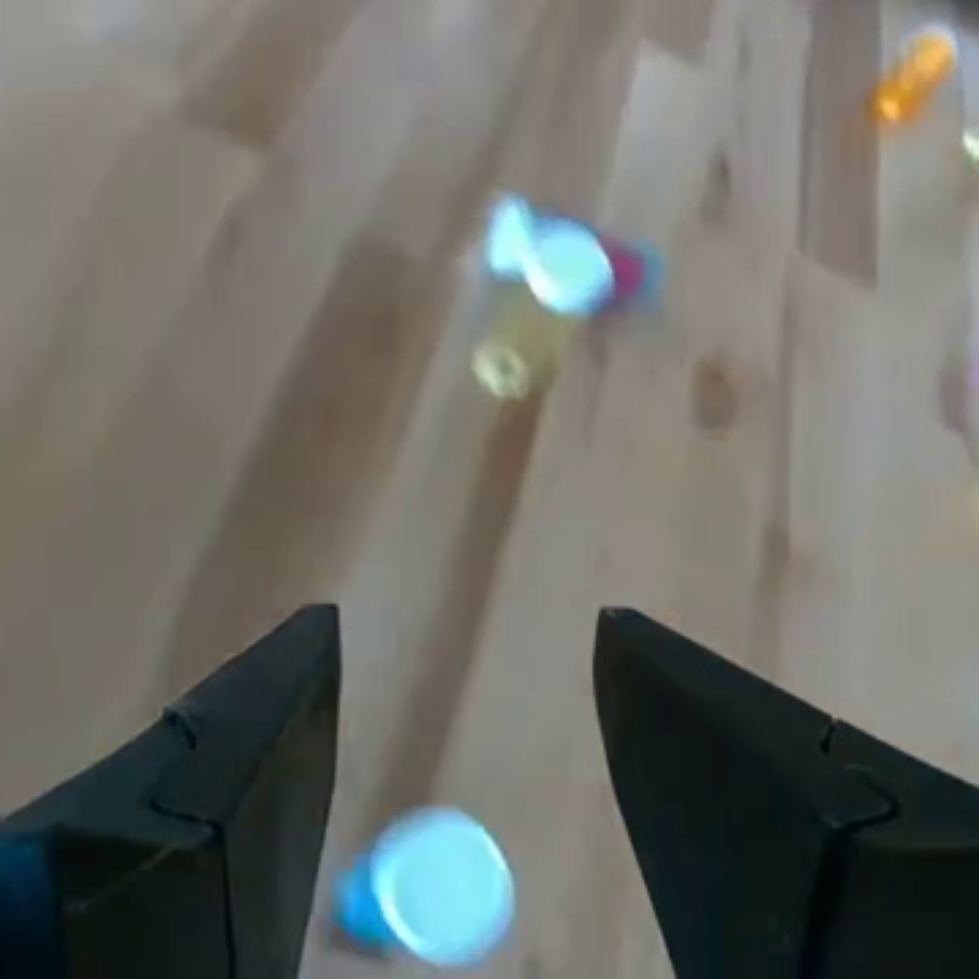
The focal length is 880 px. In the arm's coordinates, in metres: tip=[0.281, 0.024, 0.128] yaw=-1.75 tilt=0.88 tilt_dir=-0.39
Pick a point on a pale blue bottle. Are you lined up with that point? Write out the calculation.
Pale blue bottle: pixel (433, 885)
Where the gripper would land if it went straight down: (306, 829)
Error right in the picture ≈ 0.018 m
Error up in the picture ≈ -0.019 m
Picture right, in the arm's axes = (cos(yaw), sin(yaw)) = (cos(-1.75), sin(-1.75)) = (-0.178, -0.984)
Picture up, in the arm's axes = (-sin(yaw), cos(yaw)) = (0.984, -0.178)
Move = error right × picture right + error up × picture up = 0.018 × (-0.178, -0.984) + (-0.019) × (0.984, -0.178) = (-0.022, -0.014) m
New position = tip + move = (0.281, 0.024) + (-0.022, -0.014) = (0.259, 0.010) m
Distance to move = √((-0.022)² + (-0.014)²) = 0.026 m
Lined up (within 0.02 m)? 0.026 ≥ 0.02, so no
